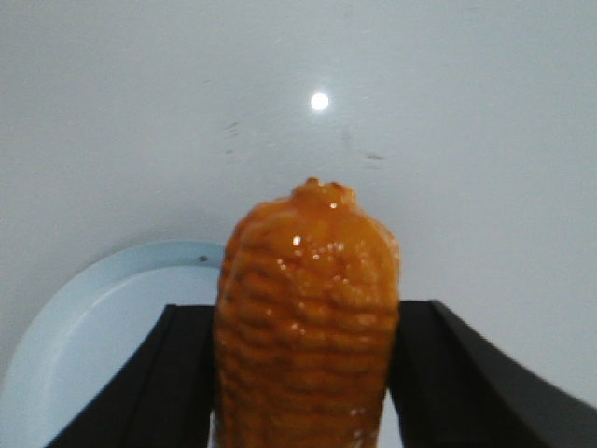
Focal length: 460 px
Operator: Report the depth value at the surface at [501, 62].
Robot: approx. 304 millimeters
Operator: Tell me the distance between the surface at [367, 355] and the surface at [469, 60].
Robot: approx. 264 millimeters
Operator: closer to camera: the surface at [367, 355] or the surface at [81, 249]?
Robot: the surface at [367, 355]
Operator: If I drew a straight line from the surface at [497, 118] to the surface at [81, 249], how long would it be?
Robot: approx. 268 millimeters
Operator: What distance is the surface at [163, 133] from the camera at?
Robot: approx. 290 millimeters
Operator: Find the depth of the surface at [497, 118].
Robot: approx. 294 millimeters
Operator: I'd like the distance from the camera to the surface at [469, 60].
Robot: approx. 304 millimeters
